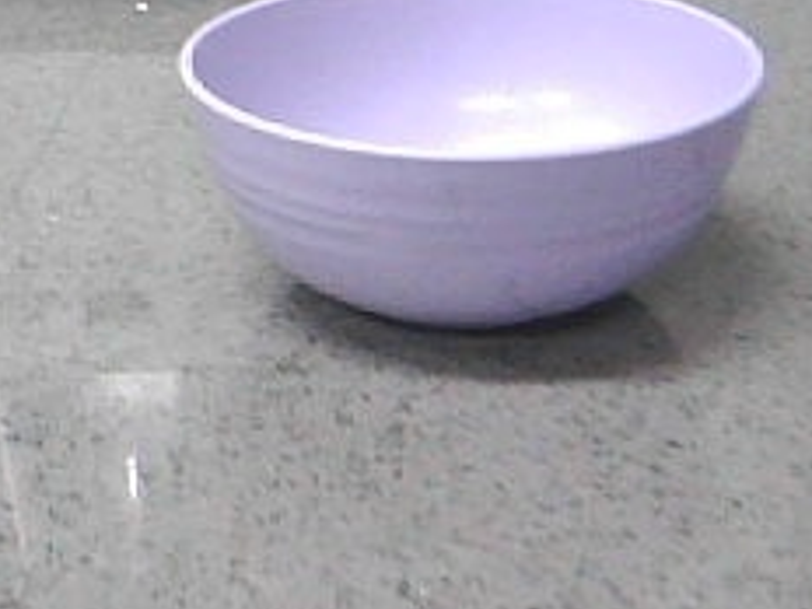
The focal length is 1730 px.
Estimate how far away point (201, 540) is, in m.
0.329
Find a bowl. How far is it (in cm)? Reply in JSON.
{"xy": [505, 99], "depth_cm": 46.0}
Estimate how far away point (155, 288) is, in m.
0.430
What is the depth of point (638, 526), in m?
0.332
